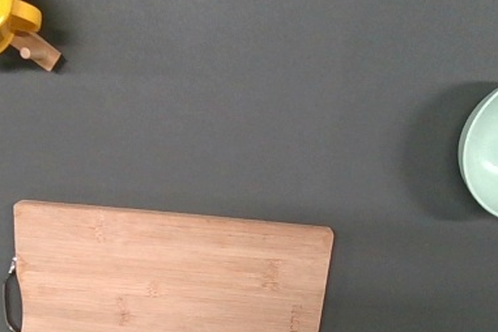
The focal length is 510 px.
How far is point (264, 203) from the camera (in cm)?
51.8
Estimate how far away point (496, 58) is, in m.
0.46
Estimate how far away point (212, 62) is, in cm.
48.0
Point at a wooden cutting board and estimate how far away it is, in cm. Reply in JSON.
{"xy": [181, 314], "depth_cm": 54.7}
